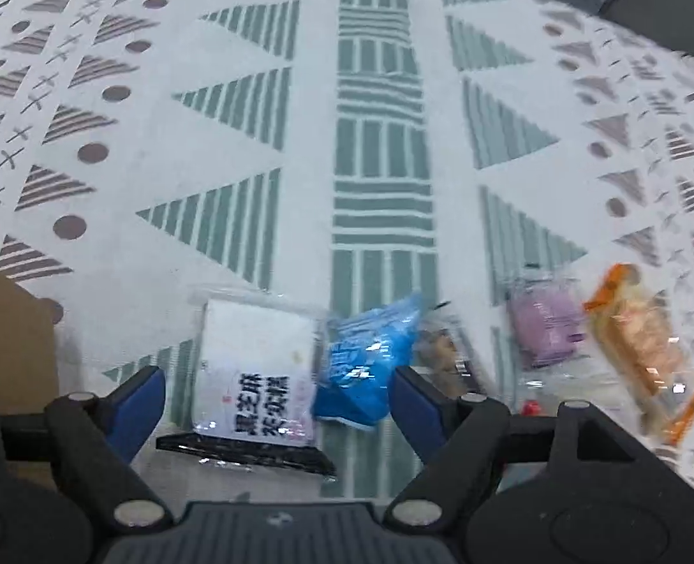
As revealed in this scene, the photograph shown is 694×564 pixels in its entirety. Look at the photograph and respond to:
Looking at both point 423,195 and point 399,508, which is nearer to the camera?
point 399,508

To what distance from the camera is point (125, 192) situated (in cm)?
22.5

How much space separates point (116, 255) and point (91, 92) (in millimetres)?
120

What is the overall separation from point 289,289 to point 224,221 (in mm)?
49

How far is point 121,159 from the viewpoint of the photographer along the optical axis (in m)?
0.23

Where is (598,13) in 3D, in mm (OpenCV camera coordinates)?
(866, -854, 1224)

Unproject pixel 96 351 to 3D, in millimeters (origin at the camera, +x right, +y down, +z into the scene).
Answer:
(-112, 33, 192)

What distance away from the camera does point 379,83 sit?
287 millimetres

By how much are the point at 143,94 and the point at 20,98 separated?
0.09 m

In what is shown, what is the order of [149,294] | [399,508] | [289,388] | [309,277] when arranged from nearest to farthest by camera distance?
1. [399,508]
2. [289,388]
3. [149,294]
4. [309,277]

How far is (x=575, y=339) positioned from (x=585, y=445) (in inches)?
6.06

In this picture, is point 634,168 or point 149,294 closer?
point 149,294

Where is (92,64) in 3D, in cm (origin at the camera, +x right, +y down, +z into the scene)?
(-16.4, -14.4, 25.6)

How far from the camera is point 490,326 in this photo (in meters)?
0.24

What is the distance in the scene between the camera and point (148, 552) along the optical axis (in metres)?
0.05

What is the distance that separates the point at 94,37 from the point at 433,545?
348 mm

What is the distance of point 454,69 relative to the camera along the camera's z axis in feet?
0.99

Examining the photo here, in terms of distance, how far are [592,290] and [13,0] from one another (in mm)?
489

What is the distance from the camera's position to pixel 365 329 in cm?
20.6

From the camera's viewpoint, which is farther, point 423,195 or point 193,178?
point 423,195

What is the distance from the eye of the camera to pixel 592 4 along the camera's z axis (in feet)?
3.92

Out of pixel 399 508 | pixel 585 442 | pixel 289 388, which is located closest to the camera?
pixel 399 508

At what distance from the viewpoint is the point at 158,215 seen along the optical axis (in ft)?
0.74
